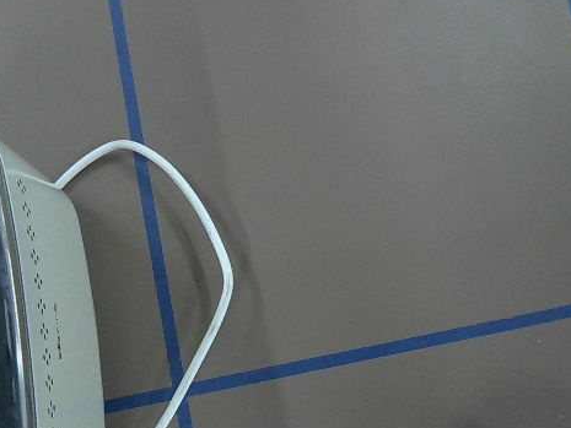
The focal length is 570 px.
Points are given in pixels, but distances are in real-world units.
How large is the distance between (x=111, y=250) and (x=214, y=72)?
0.171m

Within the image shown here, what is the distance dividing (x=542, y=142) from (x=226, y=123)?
0.882 ft

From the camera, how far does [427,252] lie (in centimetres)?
47.3

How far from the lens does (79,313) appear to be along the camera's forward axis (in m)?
0.370

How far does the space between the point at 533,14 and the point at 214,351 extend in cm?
40.3

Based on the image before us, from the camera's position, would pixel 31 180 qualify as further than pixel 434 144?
No

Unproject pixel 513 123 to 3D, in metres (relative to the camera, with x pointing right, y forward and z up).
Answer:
(0.194, 0.501, 0.077)

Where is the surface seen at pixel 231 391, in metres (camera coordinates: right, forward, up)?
(-0.042, 0.436, -0.138)

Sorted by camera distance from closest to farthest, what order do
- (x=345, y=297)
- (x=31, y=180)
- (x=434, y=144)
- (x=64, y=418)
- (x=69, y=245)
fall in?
(x=64, y=418)
(x=31, y=180)
(x=69, y=245)
(x=345, y=297)
(x=434, y=144)

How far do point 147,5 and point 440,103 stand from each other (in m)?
0.263

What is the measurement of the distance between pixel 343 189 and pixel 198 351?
17.5 centimetres

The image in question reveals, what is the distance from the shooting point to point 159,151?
0.463 m

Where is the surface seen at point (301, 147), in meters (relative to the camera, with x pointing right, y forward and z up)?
(0.013, 0.476, 0.055)

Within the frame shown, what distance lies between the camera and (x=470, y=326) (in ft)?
1.529

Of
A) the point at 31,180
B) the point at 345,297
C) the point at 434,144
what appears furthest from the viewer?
the point at 434,144

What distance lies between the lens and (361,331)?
45.5 cm

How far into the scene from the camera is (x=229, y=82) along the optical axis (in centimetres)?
48.0

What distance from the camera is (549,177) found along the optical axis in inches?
19.50

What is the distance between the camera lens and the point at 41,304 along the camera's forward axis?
295mm

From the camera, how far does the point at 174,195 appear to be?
18.01 inches

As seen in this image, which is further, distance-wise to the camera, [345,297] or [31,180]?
[345,297]

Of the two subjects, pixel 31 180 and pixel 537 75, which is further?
pixel 537 75

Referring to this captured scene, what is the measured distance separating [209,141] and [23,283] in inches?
8.89
